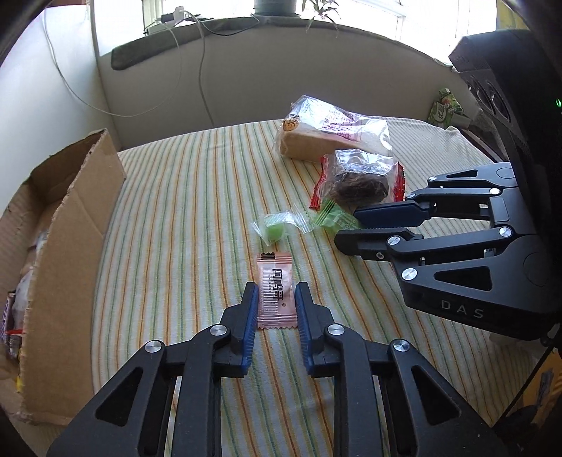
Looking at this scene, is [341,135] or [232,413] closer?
[232,413]

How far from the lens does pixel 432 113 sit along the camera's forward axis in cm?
64.3

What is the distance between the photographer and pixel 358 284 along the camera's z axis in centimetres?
12.9

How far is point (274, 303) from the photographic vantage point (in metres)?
0.119

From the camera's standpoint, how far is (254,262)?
0.457 feet

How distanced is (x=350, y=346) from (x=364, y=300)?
0.204 feet

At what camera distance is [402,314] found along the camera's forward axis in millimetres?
114

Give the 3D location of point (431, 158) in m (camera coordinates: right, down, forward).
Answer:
(0.220, -0.108, 0.235)

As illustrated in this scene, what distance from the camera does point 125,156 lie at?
0.224 m

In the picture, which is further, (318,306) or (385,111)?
(385,111)

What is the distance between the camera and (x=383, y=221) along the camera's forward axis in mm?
141

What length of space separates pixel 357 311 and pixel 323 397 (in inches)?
2.16

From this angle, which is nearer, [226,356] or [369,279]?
[226,356]

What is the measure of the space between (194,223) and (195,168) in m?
0.075

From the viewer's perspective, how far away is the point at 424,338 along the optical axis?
0.103m

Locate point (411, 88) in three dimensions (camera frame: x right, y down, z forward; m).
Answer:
(0.513, -0.553, 0.564)

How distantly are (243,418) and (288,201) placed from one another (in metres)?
0.155
